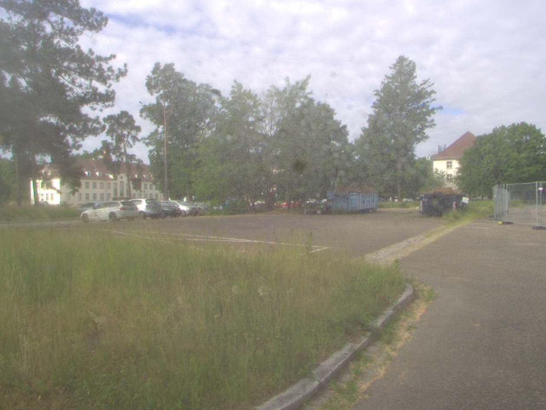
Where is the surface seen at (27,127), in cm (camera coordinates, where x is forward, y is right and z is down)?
(2032, -1184, -360)

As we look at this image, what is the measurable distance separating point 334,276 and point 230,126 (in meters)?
29.8

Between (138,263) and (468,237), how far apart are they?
13175mm

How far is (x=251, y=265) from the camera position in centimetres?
652

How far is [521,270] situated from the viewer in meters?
8.92

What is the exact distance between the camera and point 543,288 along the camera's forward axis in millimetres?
7073

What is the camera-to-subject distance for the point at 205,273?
5.93 meters

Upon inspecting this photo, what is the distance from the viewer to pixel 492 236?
52.1 ft

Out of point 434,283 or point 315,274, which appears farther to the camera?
point 434,283

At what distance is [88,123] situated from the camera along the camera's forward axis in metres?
18.0

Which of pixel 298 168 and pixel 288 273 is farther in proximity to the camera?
pixel 298 168

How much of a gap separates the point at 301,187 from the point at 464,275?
23521 mm

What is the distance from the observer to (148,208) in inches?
1236

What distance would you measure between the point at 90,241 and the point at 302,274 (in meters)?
3.21

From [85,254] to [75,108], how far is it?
15625 mm

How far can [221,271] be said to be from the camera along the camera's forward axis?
19.5 feet

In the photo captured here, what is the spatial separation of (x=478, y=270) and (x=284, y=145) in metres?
22.5

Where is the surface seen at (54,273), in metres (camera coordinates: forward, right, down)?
(6.28, -3.25, 0.97)

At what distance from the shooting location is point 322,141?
33.0 m

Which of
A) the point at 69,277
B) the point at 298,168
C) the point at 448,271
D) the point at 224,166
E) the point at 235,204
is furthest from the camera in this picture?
the point at 235,204

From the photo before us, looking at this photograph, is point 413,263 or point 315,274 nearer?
point 315,274

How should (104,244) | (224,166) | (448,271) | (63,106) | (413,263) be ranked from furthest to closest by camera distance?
(224,166)
(63,106)
(413,263)
(448,271)
(104,244)

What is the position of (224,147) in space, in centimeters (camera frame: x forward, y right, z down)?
(3282, -371, -428)
